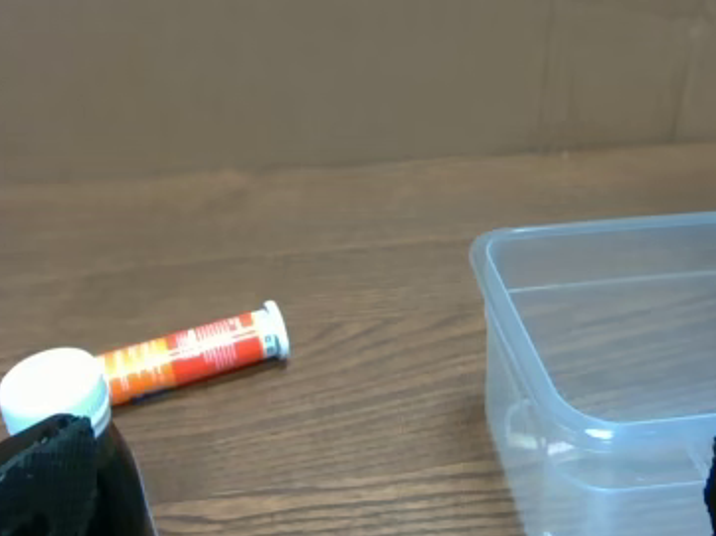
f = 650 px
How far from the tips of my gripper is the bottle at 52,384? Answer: 14.7 centimeters
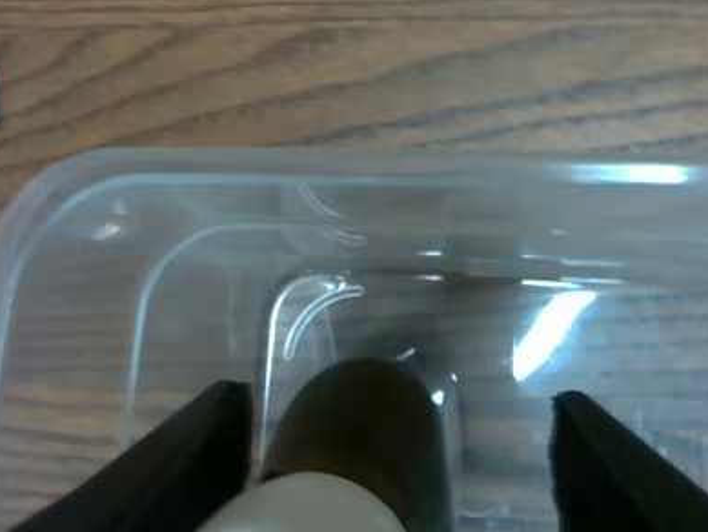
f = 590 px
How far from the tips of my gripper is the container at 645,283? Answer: 10.4 centimeters
